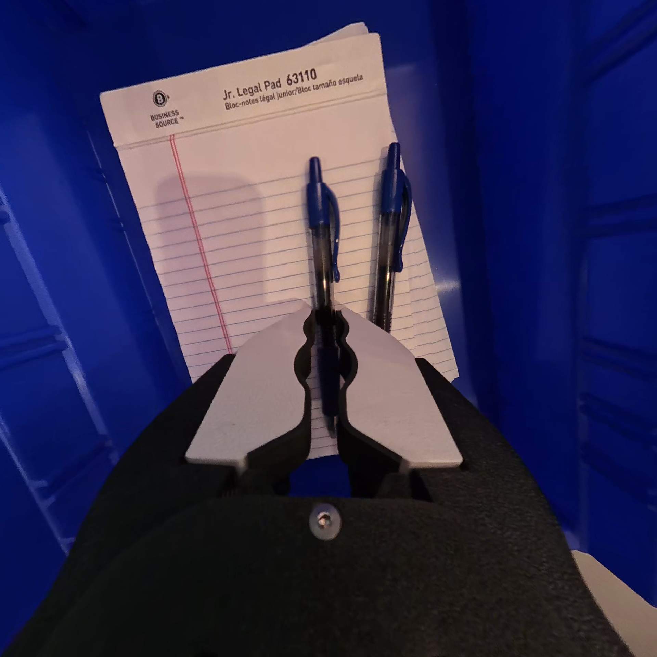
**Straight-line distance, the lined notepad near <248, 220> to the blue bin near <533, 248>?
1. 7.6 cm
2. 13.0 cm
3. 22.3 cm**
2

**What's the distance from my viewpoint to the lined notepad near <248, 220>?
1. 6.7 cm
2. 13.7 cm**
2

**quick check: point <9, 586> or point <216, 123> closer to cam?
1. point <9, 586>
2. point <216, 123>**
1

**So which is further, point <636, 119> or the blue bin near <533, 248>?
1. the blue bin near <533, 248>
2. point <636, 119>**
1

